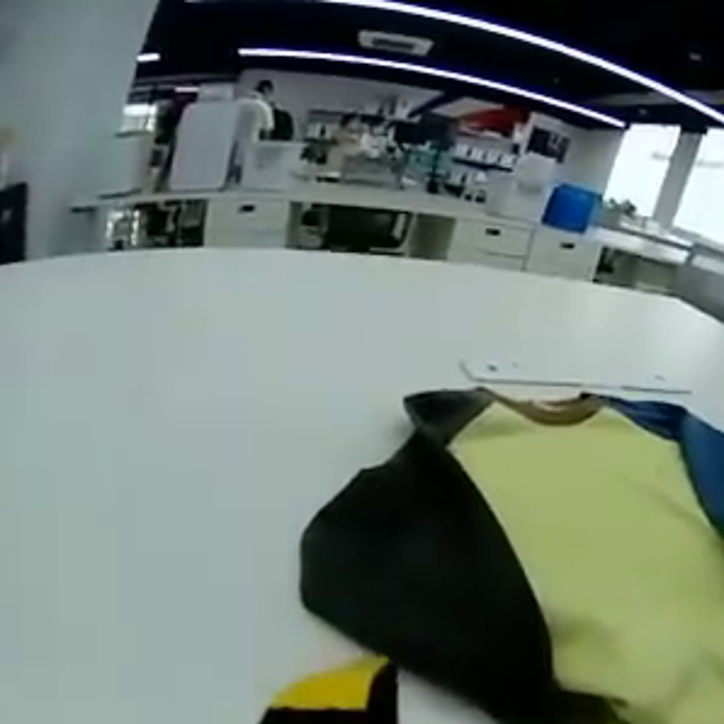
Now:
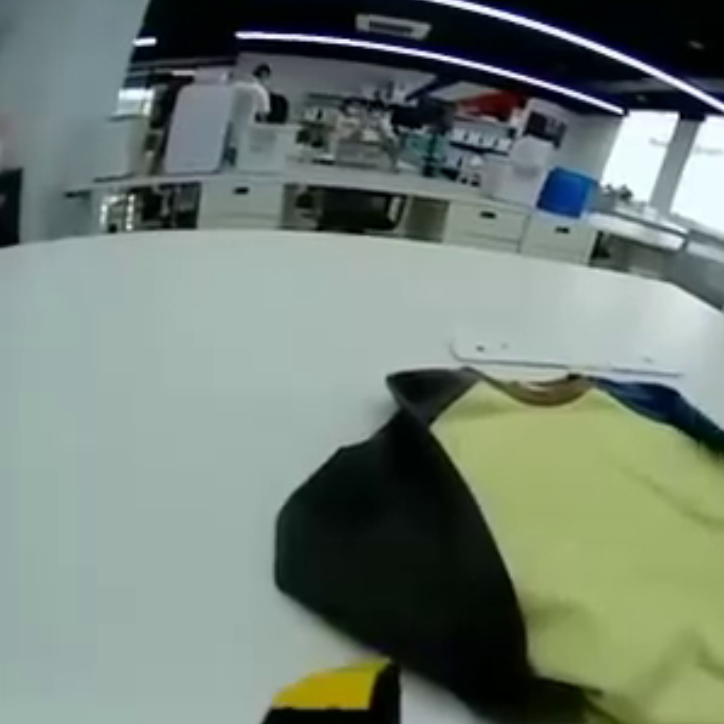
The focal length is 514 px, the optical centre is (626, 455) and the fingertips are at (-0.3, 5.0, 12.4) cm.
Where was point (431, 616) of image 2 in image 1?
[458, 633]
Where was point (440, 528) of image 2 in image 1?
[464, 547]
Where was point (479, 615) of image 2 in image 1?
[505, 632]
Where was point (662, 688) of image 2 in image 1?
[681, 699]
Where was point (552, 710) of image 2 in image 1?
[577, 723]
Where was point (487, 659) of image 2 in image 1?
[513, 674]
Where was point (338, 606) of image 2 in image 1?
[366, 625]
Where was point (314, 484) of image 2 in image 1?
[338, 505]
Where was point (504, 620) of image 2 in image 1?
[530, 636]
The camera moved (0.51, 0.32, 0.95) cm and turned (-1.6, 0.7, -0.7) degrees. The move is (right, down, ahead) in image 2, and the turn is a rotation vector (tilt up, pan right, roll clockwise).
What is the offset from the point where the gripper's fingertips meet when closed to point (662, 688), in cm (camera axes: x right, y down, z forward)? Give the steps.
In image 1: (681, 699)
Lens distortion: too large to triangulate
Depth ≈ 20.1 cm
Right of the camera ≈ 1.5 cm
Down from the camera ≈ 9.9 cm
From the fingertips = (right, down, depth) - fingertips = (1.5, 9.9, 20.1) - (-0.3, 5.0, 12.4) = (1.8, 4.9, 7.7) cm
Between the fingers? no
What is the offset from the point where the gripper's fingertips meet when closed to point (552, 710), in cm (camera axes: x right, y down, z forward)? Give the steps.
In image 1: (577, 723)
Lens distortion: too large to triangulate
Depth ≈ 20.3 cm
Right of the camera ≈ -3.2 cm
Down from the camera ≈ 11.1 cm
From the fingertips = (right, down, depth) - fingertips = (-3.2, 11.1, 20.3) - (-0.3, 5.0, 12.4) = (-2.9, 6.1, 7.9) cm
Between the fingers? no
